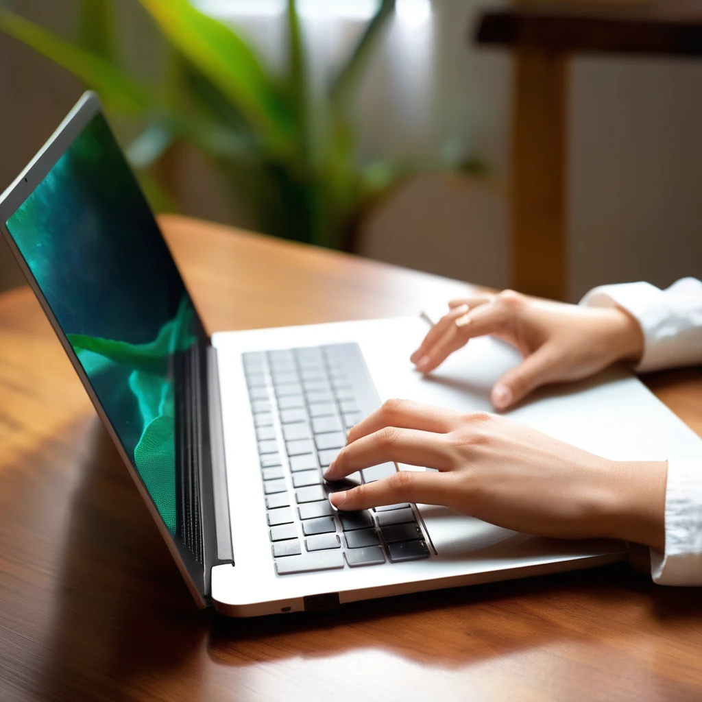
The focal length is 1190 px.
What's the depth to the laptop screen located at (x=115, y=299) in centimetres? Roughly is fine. 82 cm
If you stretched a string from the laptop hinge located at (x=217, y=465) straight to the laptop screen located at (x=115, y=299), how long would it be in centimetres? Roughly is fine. 14 cm
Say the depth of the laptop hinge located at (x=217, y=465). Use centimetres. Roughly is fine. 85 cm
